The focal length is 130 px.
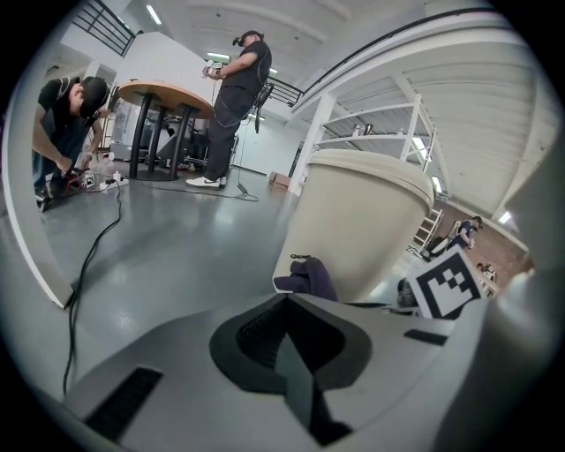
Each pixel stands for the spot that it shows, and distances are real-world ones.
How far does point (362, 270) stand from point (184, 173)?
78.03 inches

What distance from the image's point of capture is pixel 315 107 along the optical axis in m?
2.672

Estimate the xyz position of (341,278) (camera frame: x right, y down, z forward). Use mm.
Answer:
(107, 97, 228)

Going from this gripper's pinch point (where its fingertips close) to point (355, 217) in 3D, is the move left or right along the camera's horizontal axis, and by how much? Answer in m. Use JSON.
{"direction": "right", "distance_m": 0.110}

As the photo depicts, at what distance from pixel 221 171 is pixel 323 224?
1.165 meters

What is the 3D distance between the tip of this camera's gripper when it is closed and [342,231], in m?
0.154

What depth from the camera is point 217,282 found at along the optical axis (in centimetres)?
34.2

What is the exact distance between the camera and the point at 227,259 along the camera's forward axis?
0.440 metres

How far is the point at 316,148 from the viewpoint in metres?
2.406

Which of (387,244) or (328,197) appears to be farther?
(328,197)

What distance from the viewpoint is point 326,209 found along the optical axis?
0.249m

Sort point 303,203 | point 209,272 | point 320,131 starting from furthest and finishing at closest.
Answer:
point 320,131, point 209,272, point 303,203

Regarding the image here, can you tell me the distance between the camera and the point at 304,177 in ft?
8.612

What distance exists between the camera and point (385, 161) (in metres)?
0.156

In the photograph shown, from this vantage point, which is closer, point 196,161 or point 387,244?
point 387,244

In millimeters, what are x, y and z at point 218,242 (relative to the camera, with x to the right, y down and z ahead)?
(-265, 64, 510)

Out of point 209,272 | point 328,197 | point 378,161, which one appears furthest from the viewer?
point 209,272

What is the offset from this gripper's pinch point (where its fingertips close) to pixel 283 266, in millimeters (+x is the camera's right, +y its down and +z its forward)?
(-7, 54, 243)

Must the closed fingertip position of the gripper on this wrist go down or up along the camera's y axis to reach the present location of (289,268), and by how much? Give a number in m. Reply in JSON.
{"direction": "down", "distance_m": 0.056}

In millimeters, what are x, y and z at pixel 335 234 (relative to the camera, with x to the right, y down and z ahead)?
(94, 14, 234)

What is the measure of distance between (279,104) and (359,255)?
17.807ft

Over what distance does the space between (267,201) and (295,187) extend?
4.860ft

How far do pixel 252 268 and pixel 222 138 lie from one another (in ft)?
3.616

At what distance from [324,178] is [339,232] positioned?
0.112 m

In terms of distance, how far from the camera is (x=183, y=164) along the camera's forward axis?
1.516m

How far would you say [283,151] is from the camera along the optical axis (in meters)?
5.193

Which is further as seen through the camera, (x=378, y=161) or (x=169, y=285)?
(x=169, y=285)
